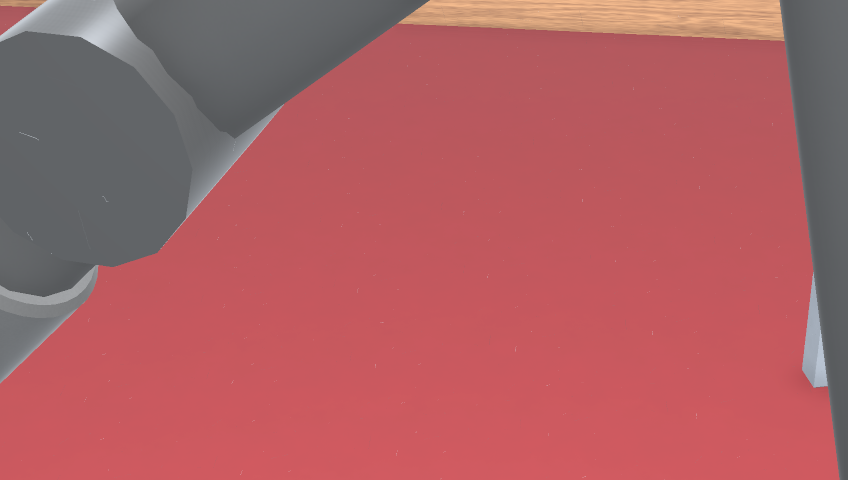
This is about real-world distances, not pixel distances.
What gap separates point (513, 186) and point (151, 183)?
88.27 inches

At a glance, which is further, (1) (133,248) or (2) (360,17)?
(1) (133,248)

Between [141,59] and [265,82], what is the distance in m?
0.03

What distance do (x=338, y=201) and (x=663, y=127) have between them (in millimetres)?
635

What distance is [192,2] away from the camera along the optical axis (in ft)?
1.38

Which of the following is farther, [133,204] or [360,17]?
[133,204]

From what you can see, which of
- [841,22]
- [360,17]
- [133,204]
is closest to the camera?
[841,22]

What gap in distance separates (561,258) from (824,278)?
6.739 ft

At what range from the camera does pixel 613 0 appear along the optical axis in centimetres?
319.3

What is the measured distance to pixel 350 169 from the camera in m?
2.74

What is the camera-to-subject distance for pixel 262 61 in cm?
42.3

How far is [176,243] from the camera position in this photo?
2534 mm

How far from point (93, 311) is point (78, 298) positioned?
1.89m

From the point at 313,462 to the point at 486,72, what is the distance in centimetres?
124.4

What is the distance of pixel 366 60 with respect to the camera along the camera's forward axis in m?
3.15

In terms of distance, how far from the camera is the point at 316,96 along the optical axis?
9.855 feet

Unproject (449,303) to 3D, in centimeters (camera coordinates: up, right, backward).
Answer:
(-9.6, 3.9, -235.5)

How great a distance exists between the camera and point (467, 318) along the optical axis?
2318mm

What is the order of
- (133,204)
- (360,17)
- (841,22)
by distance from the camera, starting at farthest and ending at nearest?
(133,204) → (360,17) → (841,22)

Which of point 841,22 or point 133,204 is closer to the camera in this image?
point 841,22

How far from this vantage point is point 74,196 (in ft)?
1.48

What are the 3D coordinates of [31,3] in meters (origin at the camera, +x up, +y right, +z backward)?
(0.523, -0.868, -3.442)

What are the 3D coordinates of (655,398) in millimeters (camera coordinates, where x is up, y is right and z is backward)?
(-217, 317, -2134)
